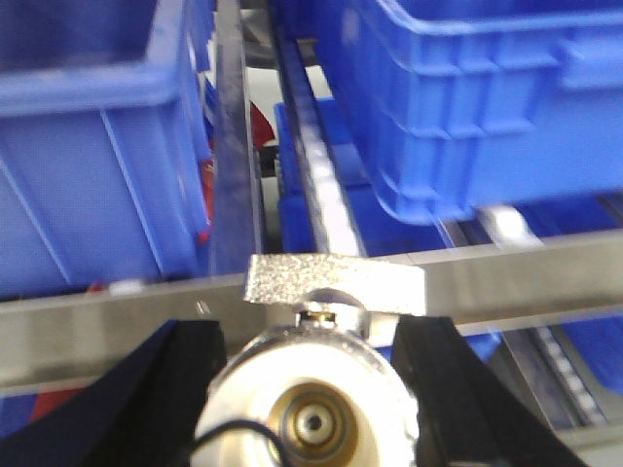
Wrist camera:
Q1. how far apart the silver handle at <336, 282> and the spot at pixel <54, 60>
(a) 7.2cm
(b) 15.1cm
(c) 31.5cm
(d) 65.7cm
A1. (d)

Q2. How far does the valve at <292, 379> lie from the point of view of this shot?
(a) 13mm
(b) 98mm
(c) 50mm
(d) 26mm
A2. (b)

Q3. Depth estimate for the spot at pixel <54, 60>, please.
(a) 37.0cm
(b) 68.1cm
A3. (b)

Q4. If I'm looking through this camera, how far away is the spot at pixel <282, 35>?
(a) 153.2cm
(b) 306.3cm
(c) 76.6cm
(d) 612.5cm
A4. (c)

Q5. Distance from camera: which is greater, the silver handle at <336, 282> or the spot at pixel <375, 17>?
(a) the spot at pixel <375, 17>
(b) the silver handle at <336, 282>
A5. (a)

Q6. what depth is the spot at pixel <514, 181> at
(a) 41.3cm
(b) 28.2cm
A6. (a)

